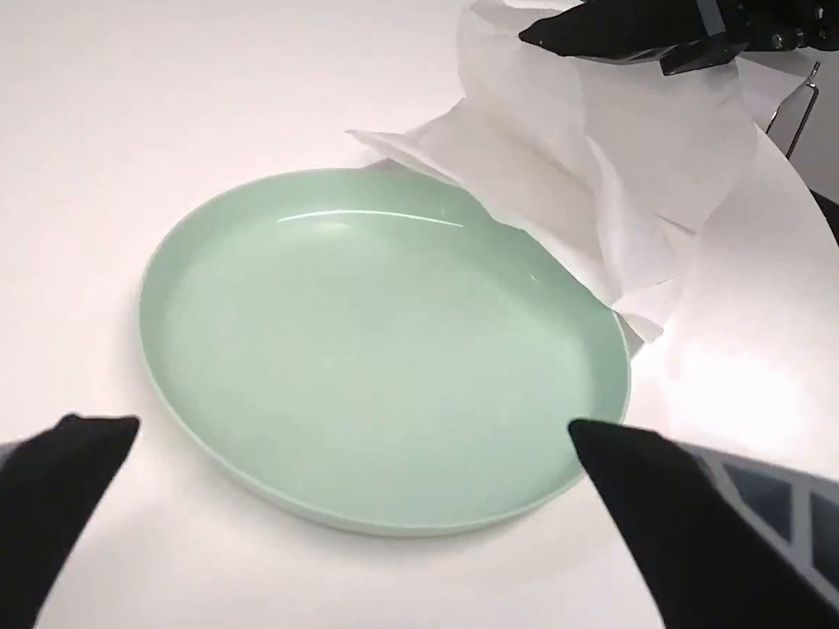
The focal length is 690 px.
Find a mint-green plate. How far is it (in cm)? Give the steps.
Pixel: (376, 353)
Endpoints: (184, 218), (568, 485)
Span in the image = √((568 - 184)² + (485 - 218)²) = 468 px
Real span ≈ 18.5 cm
Distance = focal length · real span / span in the image = 690 · 18.5 / 468 = 27.3 cm
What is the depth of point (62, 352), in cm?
25.2
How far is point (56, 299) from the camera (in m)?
0.27
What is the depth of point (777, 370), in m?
0.30
